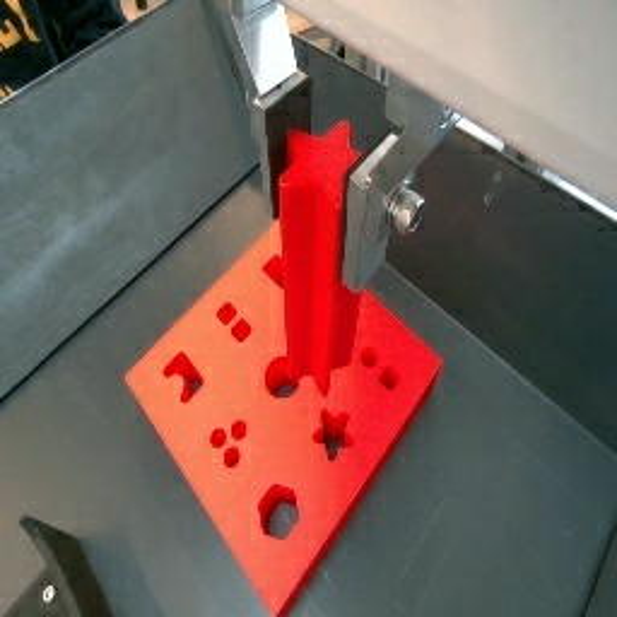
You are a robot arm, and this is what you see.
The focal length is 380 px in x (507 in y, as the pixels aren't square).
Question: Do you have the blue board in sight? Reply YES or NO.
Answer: NO.

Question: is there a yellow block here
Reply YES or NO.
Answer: NO.

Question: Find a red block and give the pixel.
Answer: 295,447

